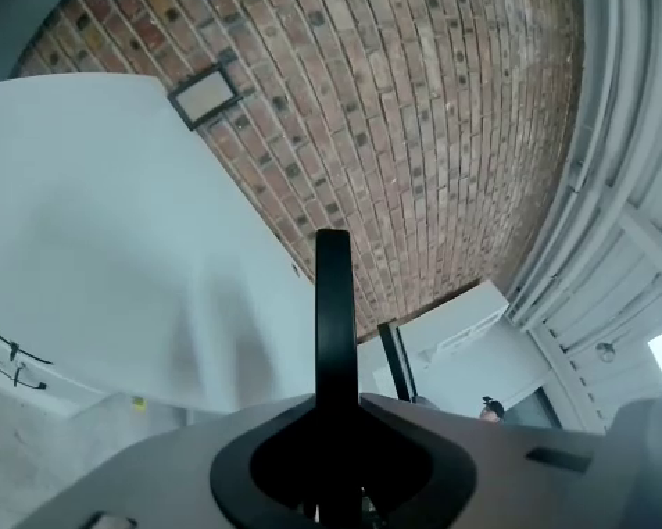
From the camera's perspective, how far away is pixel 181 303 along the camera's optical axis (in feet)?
0.695

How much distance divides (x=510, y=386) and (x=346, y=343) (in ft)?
9.682

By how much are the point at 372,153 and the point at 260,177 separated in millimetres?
371

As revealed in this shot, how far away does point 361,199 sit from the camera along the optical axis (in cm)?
77.5

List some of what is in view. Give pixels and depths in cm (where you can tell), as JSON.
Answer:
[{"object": "brick wall", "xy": [412, 106], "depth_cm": 58.0}, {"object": "thin black bar", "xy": [332, 311]}]

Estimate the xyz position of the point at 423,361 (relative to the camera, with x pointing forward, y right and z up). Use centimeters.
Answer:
(184.5, 93.1, -95.1)

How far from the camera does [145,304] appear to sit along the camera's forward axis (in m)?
0.164

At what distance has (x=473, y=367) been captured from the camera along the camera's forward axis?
1975mm

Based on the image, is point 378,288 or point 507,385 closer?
point 378,288

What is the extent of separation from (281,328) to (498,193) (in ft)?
4.104

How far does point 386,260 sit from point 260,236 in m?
0.666

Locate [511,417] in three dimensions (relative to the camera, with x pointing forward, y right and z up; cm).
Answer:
(157.3, 209.5, -168.8)

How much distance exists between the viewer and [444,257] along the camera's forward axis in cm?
118.5

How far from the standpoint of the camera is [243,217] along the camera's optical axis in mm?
545

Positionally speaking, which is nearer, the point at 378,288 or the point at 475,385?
the point at 378,288

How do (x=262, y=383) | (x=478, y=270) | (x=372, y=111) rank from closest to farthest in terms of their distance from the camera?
(x=262, y=383)
(x=372, y=111)
(x=478, y=270)

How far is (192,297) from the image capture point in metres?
0.234

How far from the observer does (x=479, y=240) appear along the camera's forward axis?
117.9cm
